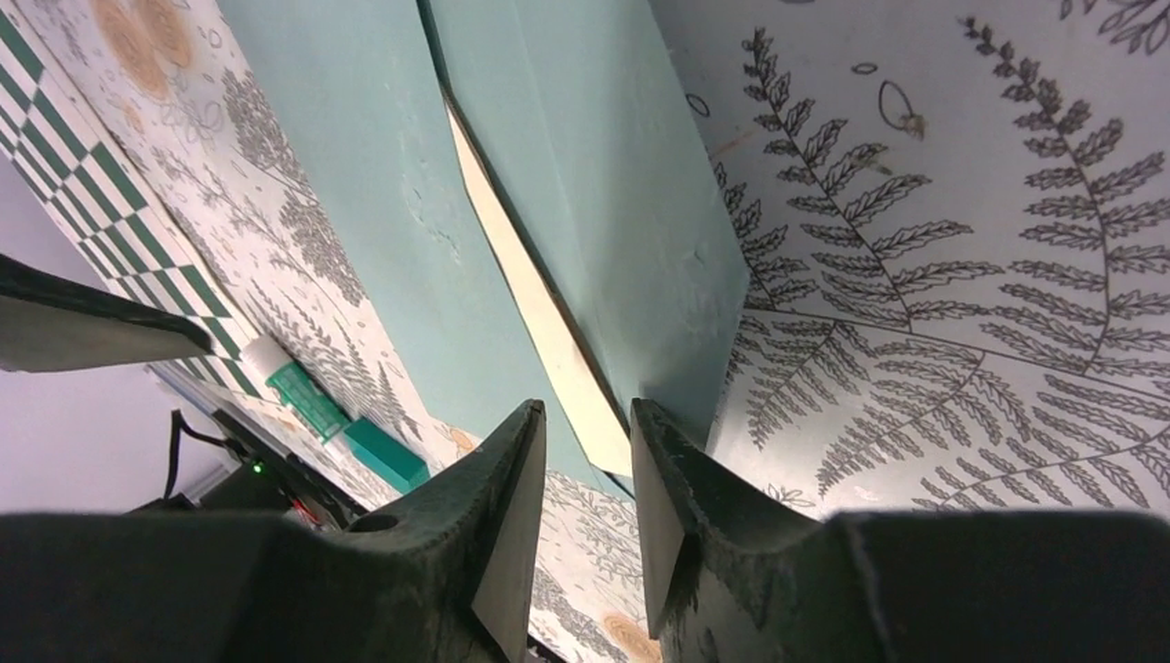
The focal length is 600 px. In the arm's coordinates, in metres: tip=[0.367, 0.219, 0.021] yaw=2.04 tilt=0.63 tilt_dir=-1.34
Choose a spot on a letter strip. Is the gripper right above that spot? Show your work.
Letter strip: pixel (538, 318)
Going straight down, the gripper lands at: (623, 372)
Error right in the image ≈ -0.028 m
Error up in the image ≈ 0.004 m
Image right, in the arm's axes = (cos(yaw), sin(yaw)) = (cos(2.04), sin(2.04)) = (-0.452, 0.892)
Image up, in the arm's axes = (-sin(yaw), cos(yaw)) = (-0.892, -0.452)
Move = error right × image right + error up × image up = -0.028 × (-0.452, 0.892) + 0.004 × (-0.892, -0.452) = (0.009, -0.027) m
Goal = tip + move = (0.367, 0.219) + (0.009, -0.027) = (0.376, 0.192) m
Distance to move = √(0.009² + (-0.027)²) = 0.028 m
Lined up (within 0.02 m)? 0.028 ≥ 0.02, so no
